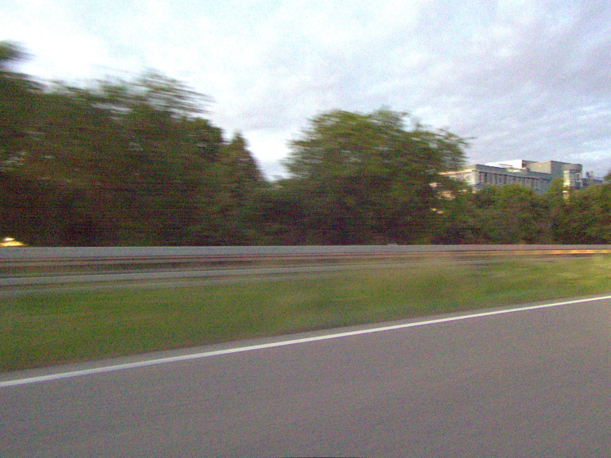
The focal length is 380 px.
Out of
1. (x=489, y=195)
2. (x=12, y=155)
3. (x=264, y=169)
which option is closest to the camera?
(x=12, y=155)

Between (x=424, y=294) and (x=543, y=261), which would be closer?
(x=424, y=294)

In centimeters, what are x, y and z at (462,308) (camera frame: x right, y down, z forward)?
(305, 149, 715)

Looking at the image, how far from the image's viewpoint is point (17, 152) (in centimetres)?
1595

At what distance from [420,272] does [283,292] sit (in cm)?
321

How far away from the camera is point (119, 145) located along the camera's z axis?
54.6 ft

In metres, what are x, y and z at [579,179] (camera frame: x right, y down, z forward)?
(55.03, -9.63, 72.90)

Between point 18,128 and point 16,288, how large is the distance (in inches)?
647

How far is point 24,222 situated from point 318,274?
15720 mm

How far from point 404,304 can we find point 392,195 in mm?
17448

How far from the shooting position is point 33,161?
1692cm

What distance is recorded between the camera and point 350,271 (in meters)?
8.70

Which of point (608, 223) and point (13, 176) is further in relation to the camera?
point (608, 223)

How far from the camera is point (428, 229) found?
97.5 ft

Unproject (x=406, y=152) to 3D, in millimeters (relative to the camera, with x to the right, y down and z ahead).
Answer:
(6582, -4781, 24151)

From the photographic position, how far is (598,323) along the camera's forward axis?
604 cm

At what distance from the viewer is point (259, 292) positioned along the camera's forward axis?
23.3 ft

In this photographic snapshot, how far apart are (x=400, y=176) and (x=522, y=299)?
51.6ft

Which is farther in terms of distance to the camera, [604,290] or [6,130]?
[6,130]

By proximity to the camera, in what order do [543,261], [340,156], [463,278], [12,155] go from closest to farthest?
[463,278]
[543,261]
[12,155]
[340,156]

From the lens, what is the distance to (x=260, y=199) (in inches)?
931

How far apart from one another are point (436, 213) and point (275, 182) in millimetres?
13006

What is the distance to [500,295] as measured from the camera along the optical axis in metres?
7.99
